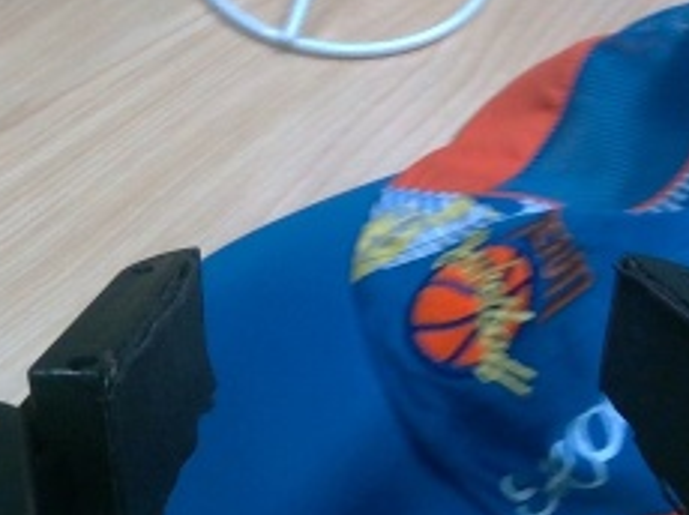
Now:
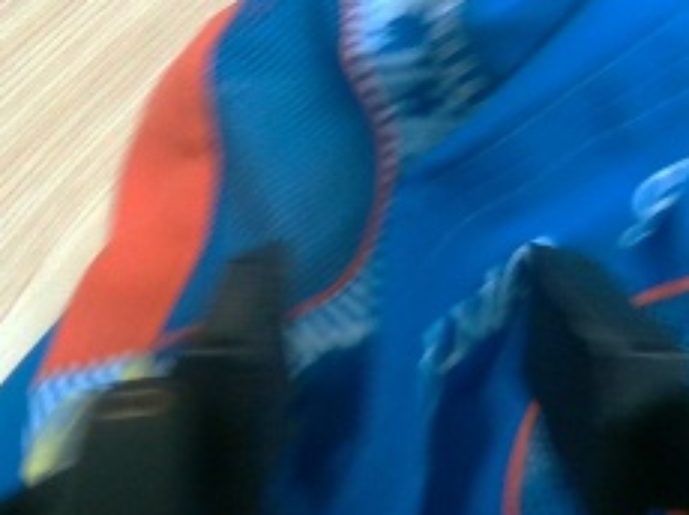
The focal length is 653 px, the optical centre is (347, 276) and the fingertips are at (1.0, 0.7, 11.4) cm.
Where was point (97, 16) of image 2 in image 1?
[201, 97]
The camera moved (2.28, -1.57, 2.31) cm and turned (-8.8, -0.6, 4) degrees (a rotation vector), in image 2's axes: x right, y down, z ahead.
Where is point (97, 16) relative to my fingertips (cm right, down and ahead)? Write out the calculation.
In image 1: (201, 97)
Lens distortion: small
Without the rotation = (201, 97) rotated by (8.8, 0.6, -4) degrees = (184, -5)
Shift in x = 184 - 97 = 87 px
Pixels from centre = 184 - 347 = -163 px
Depth = (focal length * move right - pixels from centre * move ahead) / shift = (653 * 2.28 - (-163) * 2.31) / 87 = (1488.84 - (-376.53)) / 87 = 1865.37 / 87 = 21.4 cm
Right of the camera = (x - centre x) * depth / focal length = (97 - 347) * 21.4 / 653 = -8.2 cm
Down from the camera = (y - centre y) * depth / focal length = (16 - 276) * 21.4 / 653 = -8.5 cm
From the fingertips = (right, down, depth) - fingertips = (-8.2, -8.5, 21.4) - (1.0, 0.7, 11.4) = (-9.2, -9.2, 10.0) cm
Between the fingers? no
